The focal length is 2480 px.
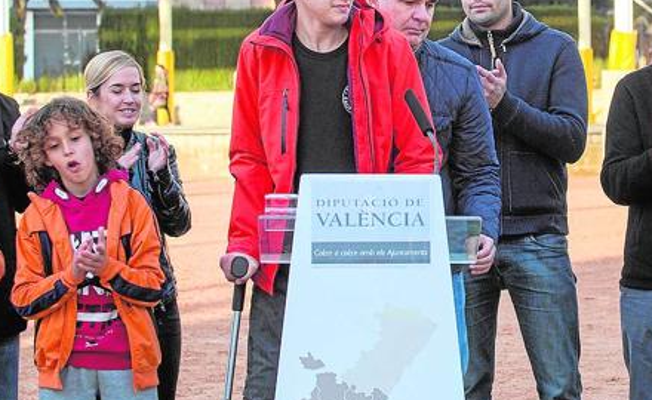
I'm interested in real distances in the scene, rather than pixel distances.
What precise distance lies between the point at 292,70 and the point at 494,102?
149 centimetres

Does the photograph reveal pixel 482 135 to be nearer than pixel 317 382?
No

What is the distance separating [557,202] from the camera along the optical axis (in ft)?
32.6

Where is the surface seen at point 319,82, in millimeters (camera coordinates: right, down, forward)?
(-22, -395, 8324)

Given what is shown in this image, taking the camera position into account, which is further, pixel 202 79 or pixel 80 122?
pixel 202 79

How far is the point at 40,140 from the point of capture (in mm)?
8899

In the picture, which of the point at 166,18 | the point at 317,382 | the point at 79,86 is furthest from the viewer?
the point at 79,86

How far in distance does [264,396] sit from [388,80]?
114 cm

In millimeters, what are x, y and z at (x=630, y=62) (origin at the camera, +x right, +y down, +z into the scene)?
(6150, -2768, 50167)

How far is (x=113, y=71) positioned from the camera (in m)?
9.62

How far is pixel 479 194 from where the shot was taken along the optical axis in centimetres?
910

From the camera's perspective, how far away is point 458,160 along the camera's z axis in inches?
362

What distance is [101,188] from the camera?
8.91 metres

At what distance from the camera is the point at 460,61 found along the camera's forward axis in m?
9.28

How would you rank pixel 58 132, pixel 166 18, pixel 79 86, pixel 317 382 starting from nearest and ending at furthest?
pixel 317 382, pixel 58 132, pixel 166 18, pixel 79 86

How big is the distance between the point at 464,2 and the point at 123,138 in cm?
151

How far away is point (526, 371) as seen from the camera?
54.8 feet

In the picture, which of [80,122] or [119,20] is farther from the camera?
[119,20]

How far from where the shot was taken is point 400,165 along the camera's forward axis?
836 centimetres

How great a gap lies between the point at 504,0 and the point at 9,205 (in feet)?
7.02

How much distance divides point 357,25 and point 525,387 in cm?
775

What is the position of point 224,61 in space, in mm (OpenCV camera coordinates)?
(-3038, -4147, 74214)

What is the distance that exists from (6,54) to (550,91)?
130 ft
